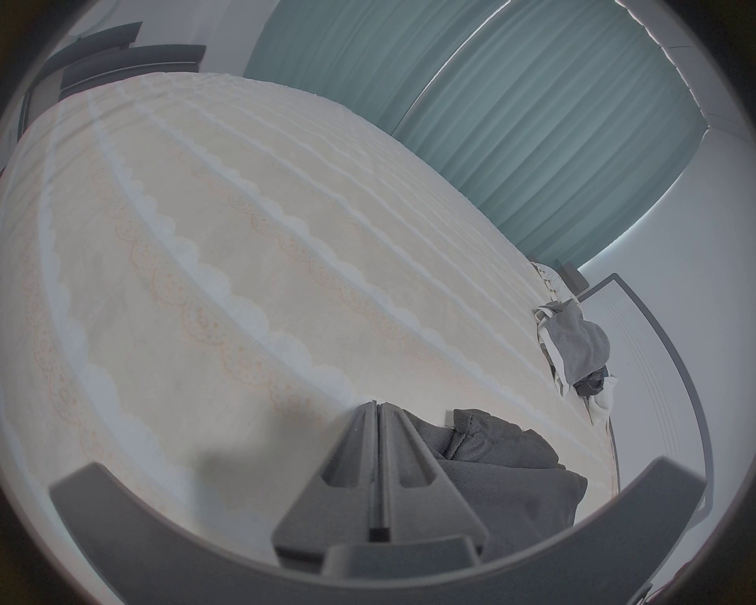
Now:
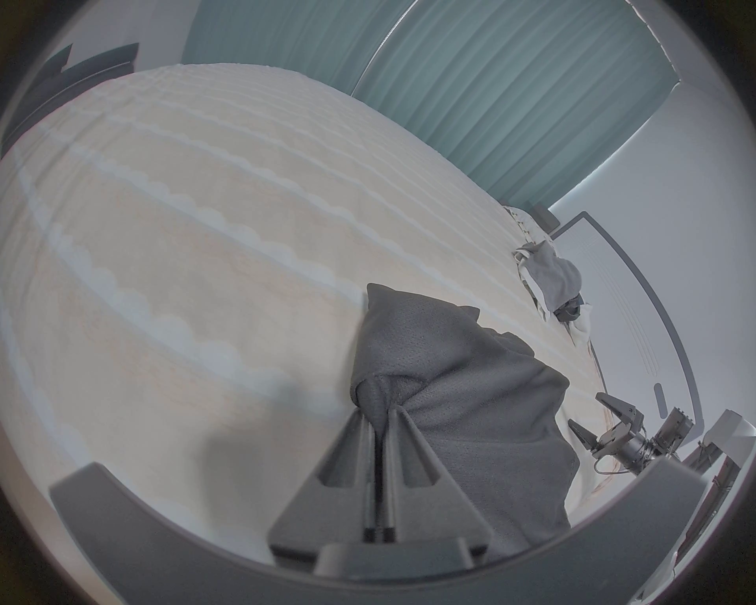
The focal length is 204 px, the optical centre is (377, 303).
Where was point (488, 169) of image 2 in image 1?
[518, 223]
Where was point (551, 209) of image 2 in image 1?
[580, 270]
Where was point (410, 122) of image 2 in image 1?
[446, 167]
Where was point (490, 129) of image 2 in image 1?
[524, 182]
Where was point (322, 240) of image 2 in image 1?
[248, 248]
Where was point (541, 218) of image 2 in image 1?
[570, 278]
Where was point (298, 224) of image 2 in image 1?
[230, 227]
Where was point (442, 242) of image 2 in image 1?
[437, 282]
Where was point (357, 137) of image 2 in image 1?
[371, 163]
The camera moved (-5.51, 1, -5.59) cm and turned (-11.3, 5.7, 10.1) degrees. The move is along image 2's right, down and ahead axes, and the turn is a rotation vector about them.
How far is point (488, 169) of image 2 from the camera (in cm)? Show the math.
In image 1: (518, 223)
Lens distortion: too large to triangulate
Depth ≈ 123.9 cm
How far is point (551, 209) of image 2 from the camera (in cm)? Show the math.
In image 1: (580, 270)
Lens distortion: too large to triangulate
Depth ≈ 128.6 cm
